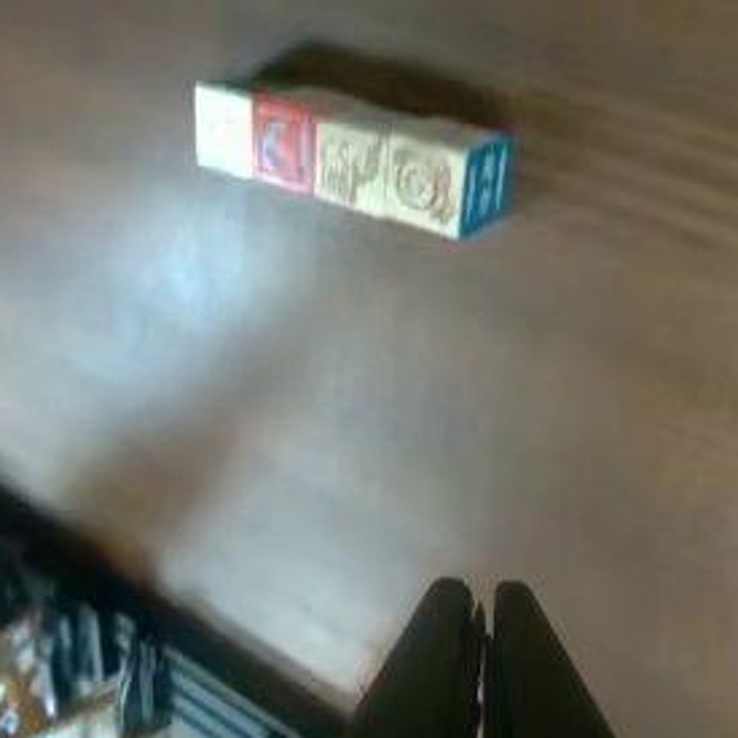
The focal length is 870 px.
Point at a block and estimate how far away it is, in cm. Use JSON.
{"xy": [449, 159], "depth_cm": 28.1}
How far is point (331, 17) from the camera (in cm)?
32.3
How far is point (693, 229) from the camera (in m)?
0.278
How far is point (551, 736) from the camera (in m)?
0.061
